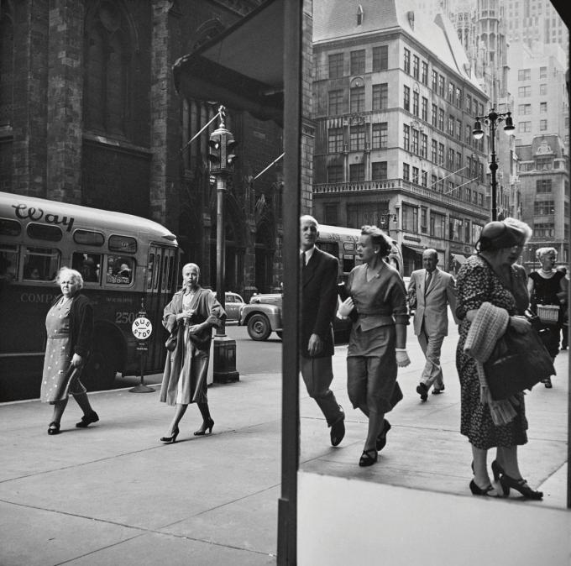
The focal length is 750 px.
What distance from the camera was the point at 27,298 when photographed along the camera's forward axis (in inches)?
403

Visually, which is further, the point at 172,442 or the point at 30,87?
the point at 30,87

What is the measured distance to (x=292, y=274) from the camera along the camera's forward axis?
3516 mm

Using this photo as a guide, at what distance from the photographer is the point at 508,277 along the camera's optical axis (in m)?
3.28

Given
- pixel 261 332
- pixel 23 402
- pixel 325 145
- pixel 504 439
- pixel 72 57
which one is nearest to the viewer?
pixel 504 439

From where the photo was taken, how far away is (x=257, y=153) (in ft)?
81.3

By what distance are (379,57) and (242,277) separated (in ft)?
73.1

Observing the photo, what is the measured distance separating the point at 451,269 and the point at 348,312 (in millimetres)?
580

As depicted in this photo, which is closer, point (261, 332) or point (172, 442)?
point (172, 442)

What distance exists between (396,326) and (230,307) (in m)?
19.7

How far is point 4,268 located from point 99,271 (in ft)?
4.98

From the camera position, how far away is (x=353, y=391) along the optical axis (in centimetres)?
345

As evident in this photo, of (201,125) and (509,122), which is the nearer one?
(509,122)

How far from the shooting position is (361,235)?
3.58 m

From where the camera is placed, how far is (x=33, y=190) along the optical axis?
2473 centimetres

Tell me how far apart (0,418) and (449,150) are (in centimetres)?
688

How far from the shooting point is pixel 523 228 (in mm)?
3127

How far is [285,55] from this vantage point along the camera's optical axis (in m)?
3.60

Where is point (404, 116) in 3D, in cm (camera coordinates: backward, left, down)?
(-360, -57, -80)

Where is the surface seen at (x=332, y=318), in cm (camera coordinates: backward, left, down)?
(-371, -23, 18)

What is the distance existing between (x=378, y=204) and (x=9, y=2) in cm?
2387

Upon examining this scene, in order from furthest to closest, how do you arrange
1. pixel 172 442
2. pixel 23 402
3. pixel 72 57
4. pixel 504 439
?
pixel 72 57 > pixel 23 402 > pixel 172 442 > pixel 504 439

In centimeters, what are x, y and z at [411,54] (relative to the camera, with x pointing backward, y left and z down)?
(-365, -61, -111)
